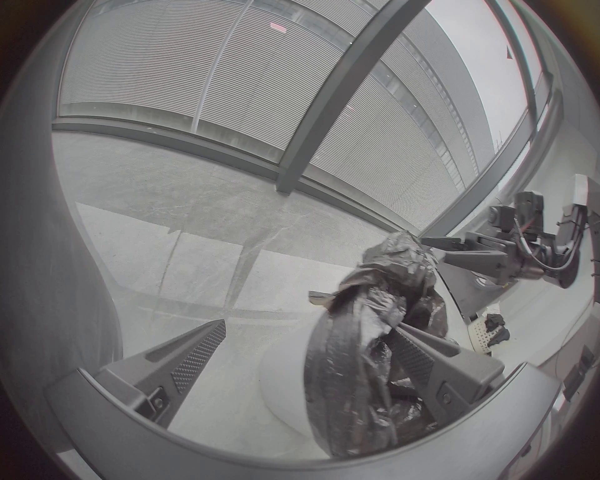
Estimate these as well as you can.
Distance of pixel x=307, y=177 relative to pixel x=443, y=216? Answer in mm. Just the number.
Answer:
1378
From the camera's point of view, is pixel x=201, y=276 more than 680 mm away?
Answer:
No.
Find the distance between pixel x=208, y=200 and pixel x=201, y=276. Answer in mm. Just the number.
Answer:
249
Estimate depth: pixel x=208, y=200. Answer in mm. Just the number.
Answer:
438
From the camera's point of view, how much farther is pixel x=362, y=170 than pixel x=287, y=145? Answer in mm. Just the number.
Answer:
121
